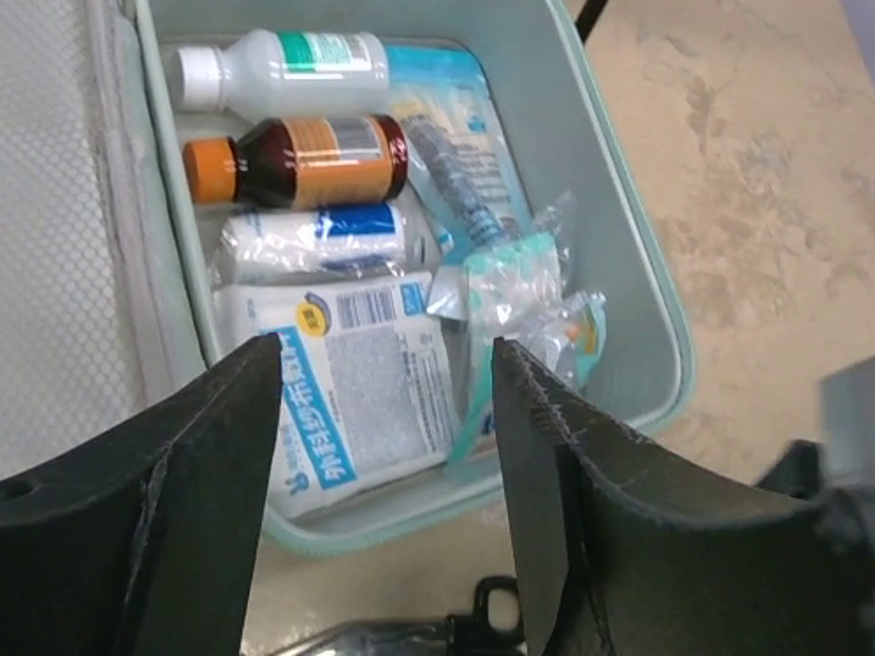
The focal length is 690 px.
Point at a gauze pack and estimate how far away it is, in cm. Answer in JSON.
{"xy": [359, 401], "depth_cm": 30.8}
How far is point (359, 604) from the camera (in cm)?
30.3
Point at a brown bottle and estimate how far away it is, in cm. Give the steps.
Location: (297, 159)
Endpoints: (293, 120), (298, 210)
Size in pixels = √((298 - 293)² + (210 - 120)²) = 90 px
Physical size ≈ 4.1 cm
Distance from the camera = focal length × physical size / size in pixels = 690 × 4.1 / 90 = 31.4 cm
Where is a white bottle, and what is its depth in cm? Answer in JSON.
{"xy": [289, 67], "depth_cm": 31.8}
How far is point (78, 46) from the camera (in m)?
0.243
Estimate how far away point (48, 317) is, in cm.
21.5
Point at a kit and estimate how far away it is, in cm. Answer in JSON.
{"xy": [631, 234], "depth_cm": 34.5}
